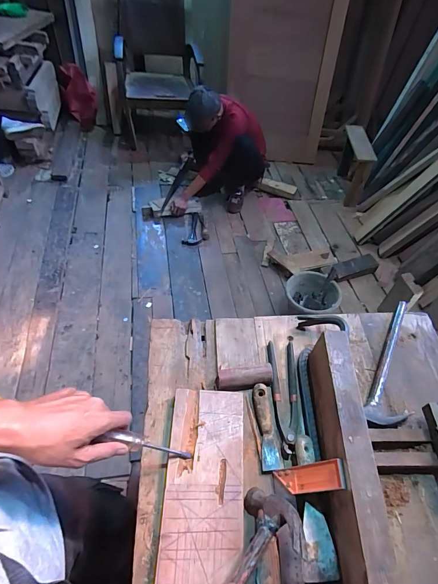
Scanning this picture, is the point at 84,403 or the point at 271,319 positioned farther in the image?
the point at 271,319

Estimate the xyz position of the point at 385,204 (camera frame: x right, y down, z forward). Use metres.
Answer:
(1.116, -0.549, 2.152)

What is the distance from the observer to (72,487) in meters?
0.606

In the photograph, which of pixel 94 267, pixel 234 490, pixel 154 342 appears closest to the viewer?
pixel 234 490

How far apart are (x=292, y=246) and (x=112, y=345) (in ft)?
4.257

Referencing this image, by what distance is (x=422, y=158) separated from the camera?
6.756 feet

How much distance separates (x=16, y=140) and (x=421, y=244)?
104.55 inches

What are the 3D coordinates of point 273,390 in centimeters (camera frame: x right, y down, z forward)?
(10.5, 18.9, 58.2)

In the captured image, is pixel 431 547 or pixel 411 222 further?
pixel 411 222

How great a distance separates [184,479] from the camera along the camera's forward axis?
1.566 feet

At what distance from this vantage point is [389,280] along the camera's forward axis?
193.5 centimetres

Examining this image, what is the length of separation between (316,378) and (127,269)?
1.572m

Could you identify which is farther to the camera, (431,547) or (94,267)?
(94,267)

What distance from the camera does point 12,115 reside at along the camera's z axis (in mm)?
2333

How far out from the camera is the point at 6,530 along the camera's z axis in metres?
0.366

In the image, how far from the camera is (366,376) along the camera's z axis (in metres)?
0.614

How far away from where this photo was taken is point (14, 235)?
211.1 cm

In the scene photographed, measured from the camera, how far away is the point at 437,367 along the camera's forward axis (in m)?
0.637

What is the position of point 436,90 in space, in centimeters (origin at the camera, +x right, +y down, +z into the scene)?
(135.3, -120.3, 206.1)

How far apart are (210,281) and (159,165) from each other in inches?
44.60

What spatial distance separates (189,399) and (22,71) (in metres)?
2.536

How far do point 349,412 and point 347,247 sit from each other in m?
1.882

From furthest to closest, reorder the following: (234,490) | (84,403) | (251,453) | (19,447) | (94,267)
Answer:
(94,267)
(251,453)
(234,490)
(84,403)
(19,447)
